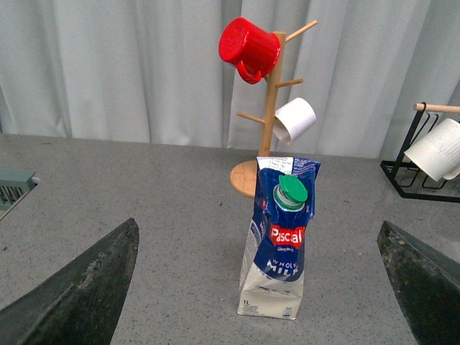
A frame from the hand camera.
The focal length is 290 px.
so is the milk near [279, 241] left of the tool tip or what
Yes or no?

no

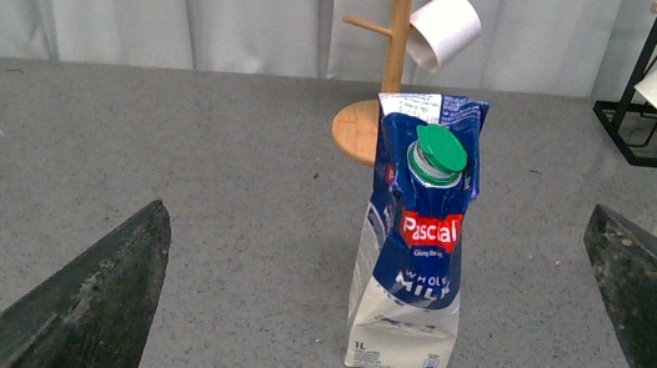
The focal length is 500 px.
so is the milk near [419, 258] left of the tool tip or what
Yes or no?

no

